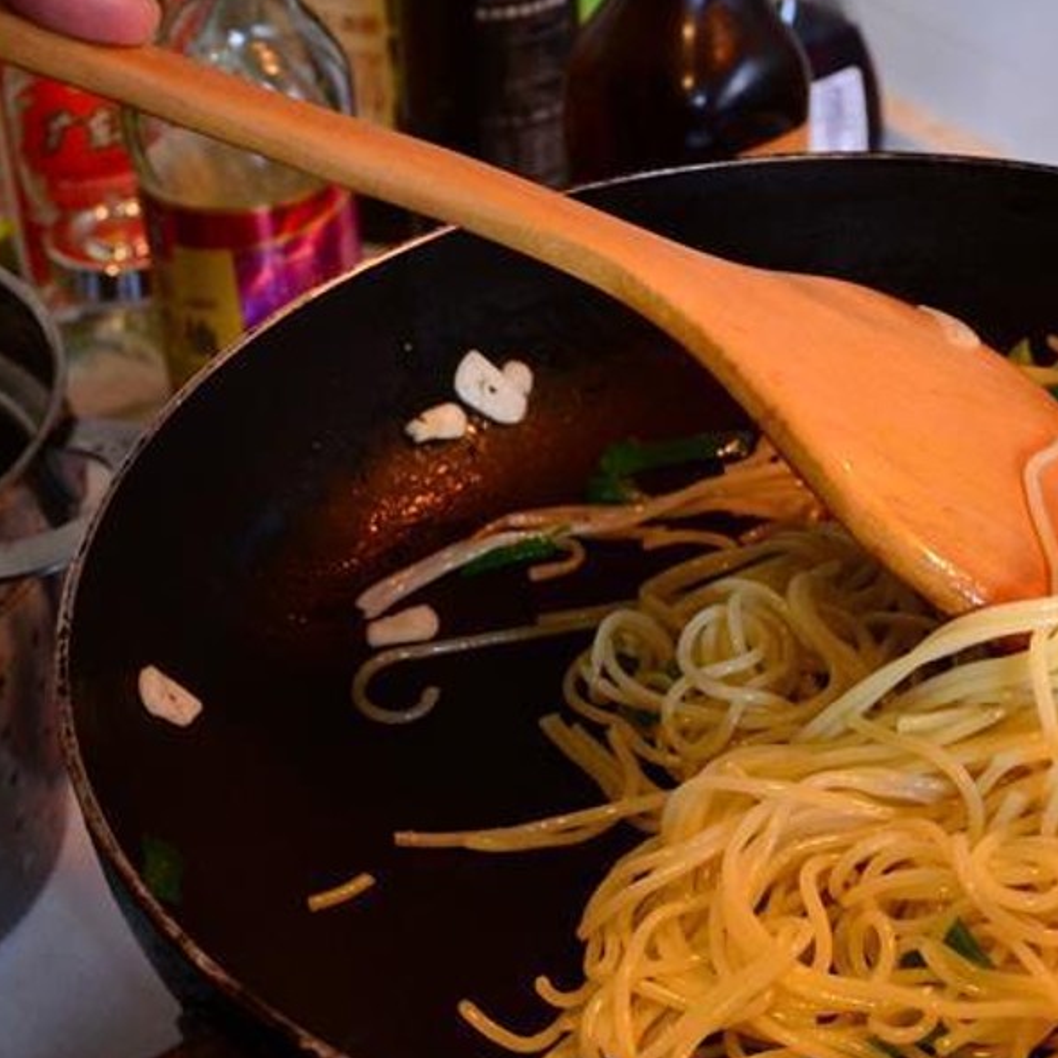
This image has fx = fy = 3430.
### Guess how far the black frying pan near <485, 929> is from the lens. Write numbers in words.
Twenty-four inches.

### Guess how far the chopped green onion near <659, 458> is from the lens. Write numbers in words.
Twenty-seven inches.

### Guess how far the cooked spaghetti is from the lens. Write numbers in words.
Twenty-four inches.

